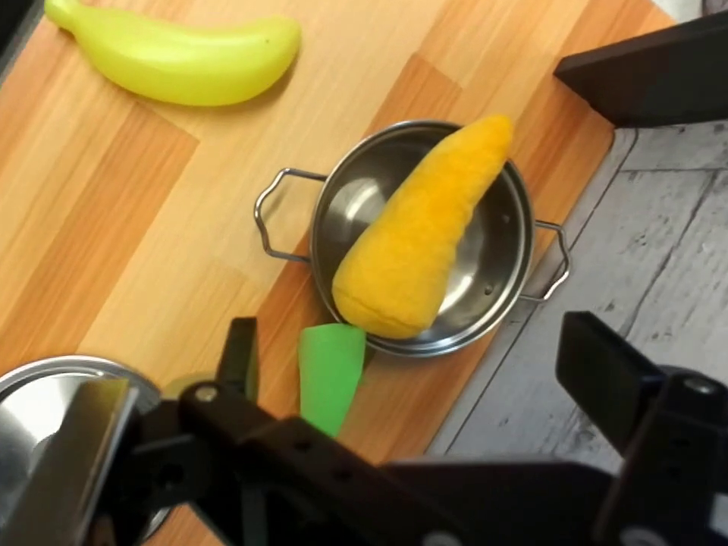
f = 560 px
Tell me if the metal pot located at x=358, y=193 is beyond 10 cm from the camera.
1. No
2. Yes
2.
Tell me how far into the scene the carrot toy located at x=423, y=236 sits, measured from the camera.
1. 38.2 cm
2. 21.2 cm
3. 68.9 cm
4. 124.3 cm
2.
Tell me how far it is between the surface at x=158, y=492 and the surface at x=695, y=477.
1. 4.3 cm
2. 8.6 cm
2.
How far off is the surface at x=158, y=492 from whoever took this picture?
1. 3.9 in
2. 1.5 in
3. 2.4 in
1.
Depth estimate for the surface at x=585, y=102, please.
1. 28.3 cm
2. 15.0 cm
1.
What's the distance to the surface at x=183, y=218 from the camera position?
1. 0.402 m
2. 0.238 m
2.
